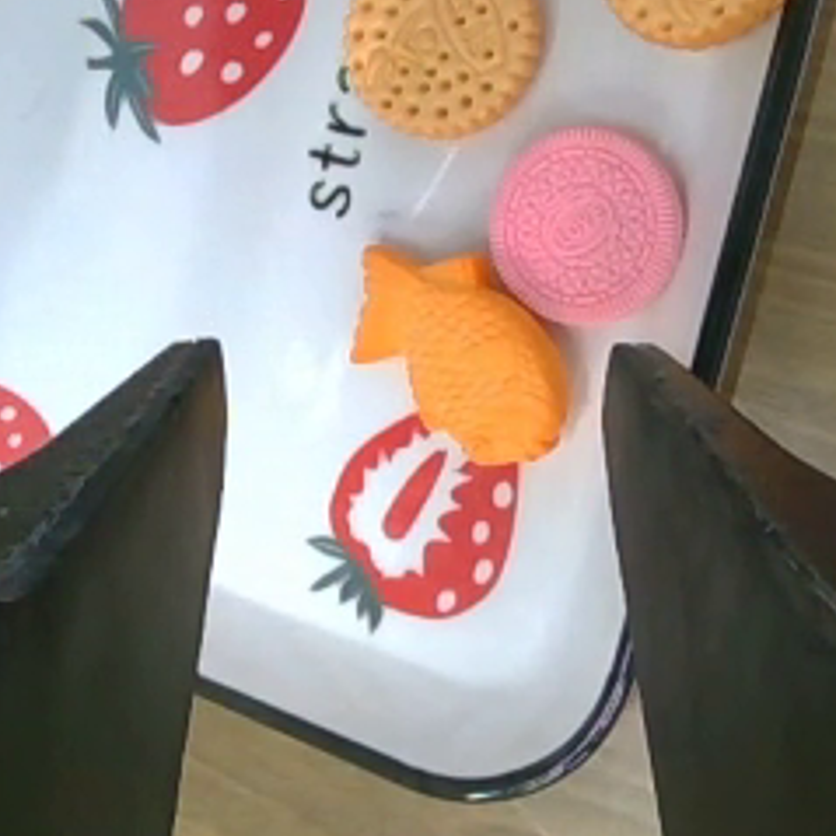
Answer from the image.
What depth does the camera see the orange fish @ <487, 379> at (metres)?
0.301
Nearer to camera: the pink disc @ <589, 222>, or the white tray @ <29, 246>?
pink disc
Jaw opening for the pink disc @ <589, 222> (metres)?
0.044
